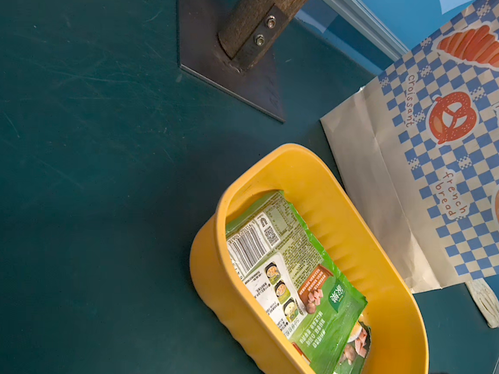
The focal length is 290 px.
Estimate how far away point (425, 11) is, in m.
0.615
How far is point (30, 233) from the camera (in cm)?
15.8
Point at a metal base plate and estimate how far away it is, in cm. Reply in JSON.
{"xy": [203, 58], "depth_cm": 29.0}
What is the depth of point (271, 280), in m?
0.238
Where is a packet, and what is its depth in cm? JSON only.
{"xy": [307, 296], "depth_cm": 26.2}
